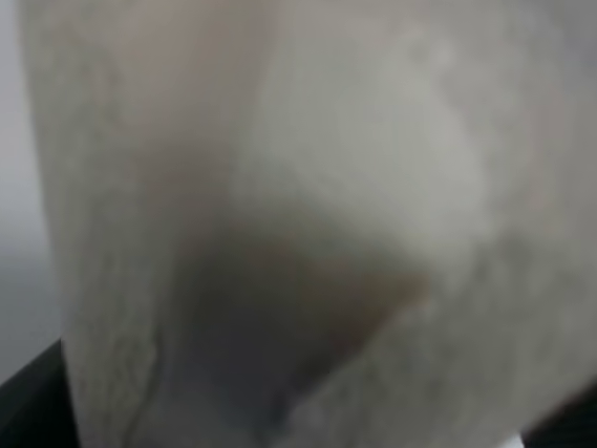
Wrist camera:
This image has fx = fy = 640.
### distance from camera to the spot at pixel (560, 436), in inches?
Roughly 4.2 in.

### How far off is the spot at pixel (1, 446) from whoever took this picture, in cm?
Roughly 7.8 cm.

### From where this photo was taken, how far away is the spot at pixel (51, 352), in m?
Roughly 0.103 m.

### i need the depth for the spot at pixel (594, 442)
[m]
Roughly 0.096 m.

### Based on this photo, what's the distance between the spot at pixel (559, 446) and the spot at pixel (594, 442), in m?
Roughly 0.011 m.

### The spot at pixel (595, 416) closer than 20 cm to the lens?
Yes.

